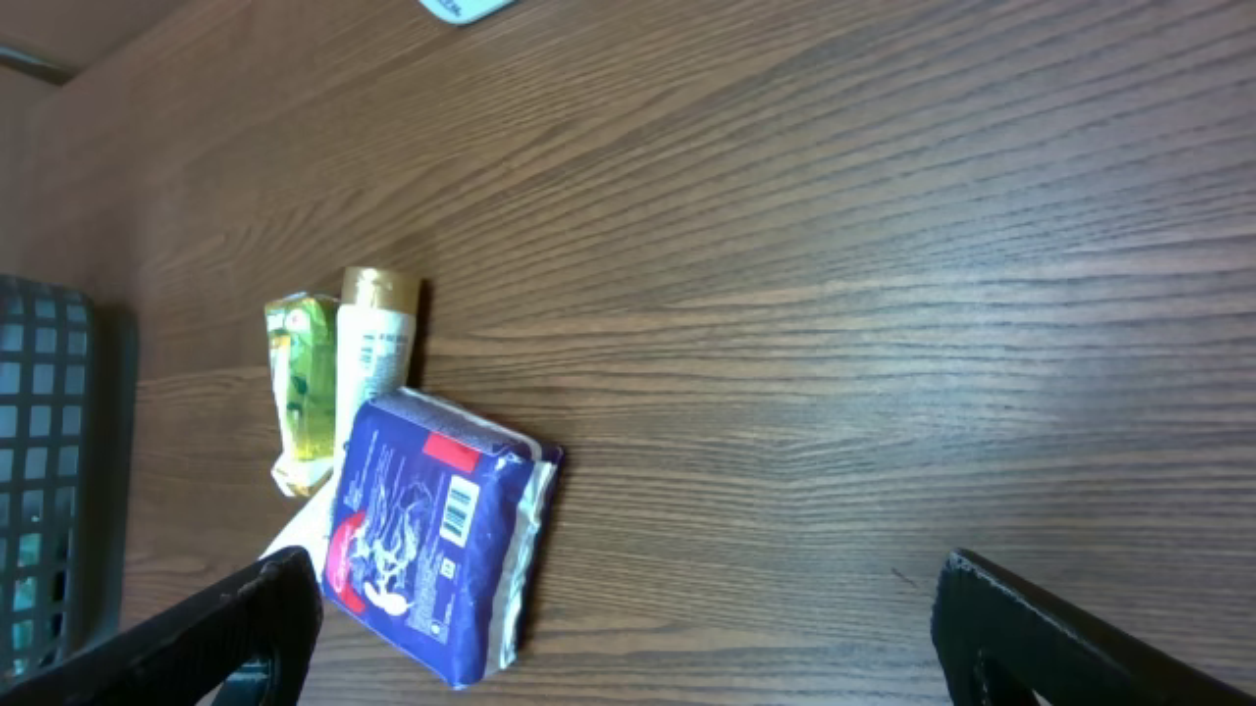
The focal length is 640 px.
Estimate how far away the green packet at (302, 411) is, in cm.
42.5
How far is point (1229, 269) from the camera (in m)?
0.228
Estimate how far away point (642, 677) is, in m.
0.329
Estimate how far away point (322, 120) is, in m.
0.503
